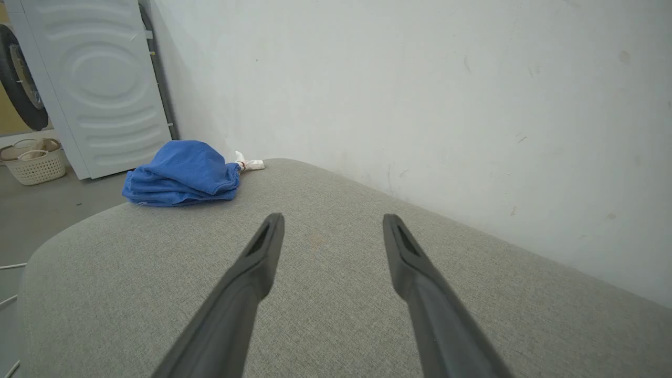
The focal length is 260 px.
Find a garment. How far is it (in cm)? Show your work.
Position in the image: (187, 176)
Opposite edges: (180, 140), (180, 205)
Size in pixels = 205 - 140 = 65 px
True size ≈ 10.4 cm
Depth = focal length × true size / size in pixels = 260 × 10.4 / 65 = 41.6 cm
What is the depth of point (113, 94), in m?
1.265
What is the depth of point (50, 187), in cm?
131.1
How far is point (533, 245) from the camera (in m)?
0.444
